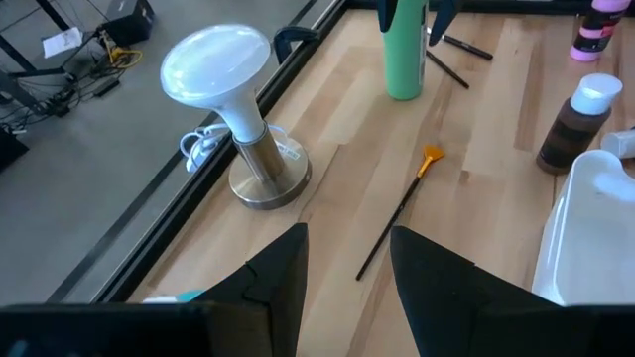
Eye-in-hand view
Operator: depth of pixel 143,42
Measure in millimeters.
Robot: 2575 millimeters.
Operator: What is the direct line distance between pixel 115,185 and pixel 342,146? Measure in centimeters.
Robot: 168.9 centimeters.
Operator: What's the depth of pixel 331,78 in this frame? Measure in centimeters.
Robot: 48.4 centimeters.
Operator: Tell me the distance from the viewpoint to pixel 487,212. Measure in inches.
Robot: 12.2 inches.
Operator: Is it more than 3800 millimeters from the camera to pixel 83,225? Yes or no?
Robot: No.
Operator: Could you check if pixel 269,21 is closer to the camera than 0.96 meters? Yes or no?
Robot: No.
